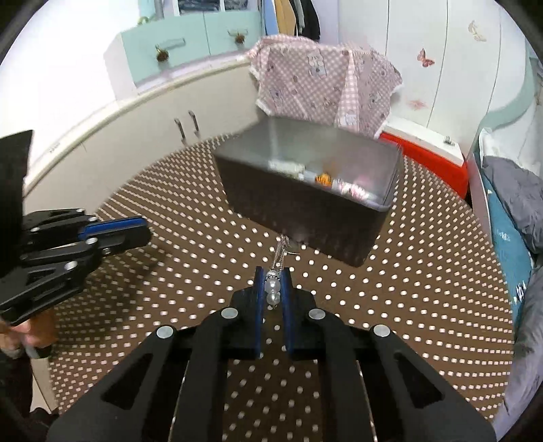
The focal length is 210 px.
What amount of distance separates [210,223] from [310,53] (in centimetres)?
85.2

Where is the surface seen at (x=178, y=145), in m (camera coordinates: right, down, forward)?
(-0.358, -0.295, 0.721)

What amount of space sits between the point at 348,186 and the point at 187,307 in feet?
0.634

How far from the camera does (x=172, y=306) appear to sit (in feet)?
0.482

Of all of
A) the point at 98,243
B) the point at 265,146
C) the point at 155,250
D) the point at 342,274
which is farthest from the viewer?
the point at 265,146

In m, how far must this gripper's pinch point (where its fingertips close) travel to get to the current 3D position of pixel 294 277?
0.035

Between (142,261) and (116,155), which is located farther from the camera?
(116,155)

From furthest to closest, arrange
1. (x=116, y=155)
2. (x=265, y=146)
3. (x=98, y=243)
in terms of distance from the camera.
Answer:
(x=116, y=155) > (x=265, y=146) > (x=98, y=243)

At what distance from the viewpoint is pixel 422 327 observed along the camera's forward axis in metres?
0.116

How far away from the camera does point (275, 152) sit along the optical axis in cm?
23.7

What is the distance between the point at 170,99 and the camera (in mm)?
592

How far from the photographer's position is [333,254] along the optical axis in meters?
0.164

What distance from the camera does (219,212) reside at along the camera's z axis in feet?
0.692

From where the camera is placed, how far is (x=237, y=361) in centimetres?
11.9

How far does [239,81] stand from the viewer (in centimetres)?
78.6

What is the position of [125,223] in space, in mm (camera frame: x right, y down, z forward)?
(-113, 2, 134)

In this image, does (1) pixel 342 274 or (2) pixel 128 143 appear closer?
(1) pixel 342 274

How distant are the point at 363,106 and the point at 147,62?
930mm

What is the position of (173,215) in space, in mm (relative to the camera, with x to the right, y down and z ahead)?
(-108, -7, 214)

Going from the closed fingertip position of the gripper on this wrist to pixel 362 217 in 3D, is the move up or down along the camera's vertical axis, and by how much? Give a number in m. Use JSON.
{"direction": "up", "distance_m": 0.039}

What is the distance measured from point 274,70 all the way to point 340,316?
3.367 ft

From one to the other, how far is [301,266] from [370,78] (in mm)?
1041

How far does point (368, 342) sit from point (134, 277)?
19.5cm

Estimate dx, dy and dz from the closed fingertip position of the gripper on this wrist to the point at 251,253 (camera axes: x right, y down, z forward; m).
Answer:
(-0.017, -0.009, 0.048)

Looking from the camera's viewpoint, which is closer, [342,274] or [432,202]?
[342,274]

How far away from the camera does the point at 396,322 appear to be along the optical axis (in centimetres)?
12.4

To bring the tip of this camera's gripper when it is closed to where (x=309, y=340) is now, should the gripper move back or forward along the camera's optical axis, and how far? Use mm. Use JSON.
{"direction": "back", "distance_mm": 61}
